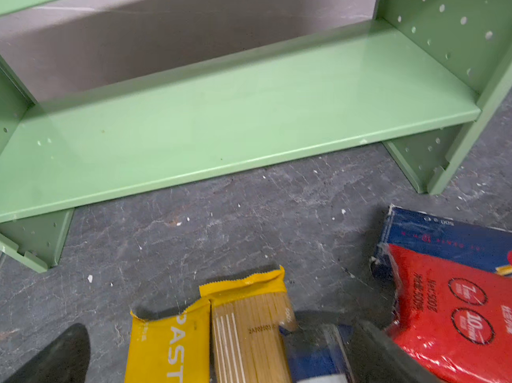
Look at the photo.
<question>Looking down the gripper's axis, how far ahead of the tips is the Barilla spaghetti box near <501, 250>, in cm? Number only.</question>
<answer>11.9</answer>
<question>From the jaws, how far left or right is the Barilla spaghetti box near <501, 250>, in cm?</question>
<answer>right: 24.2</answer>
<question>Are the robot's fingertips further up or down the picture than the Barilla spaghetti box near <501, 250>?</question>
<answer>down</answer>
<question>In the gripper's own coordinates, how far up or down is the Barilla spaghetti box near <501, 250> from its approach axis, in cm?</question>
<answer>down: 5.7</answer>
